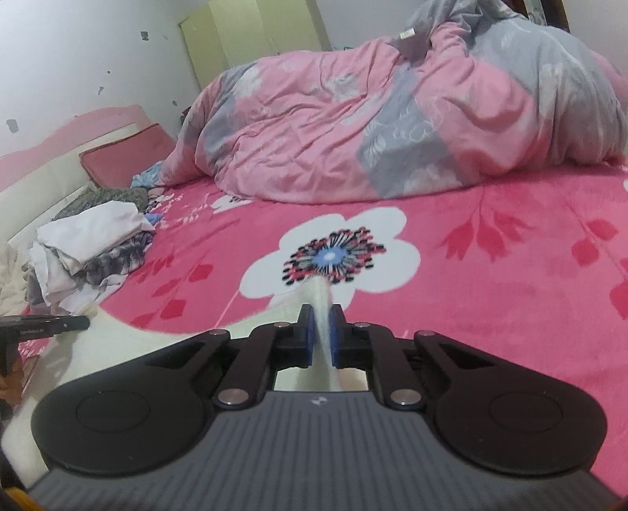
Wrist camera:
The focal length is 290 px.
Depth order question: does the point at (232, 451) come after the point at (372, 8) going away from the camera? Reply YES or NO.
NO
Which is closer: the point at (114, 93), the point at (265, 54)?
the point at (114, 93)
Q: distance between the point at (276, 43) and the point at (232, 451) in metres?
about 2.26 meters
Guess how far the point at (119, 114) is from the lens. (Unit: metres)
about 1.27 meters
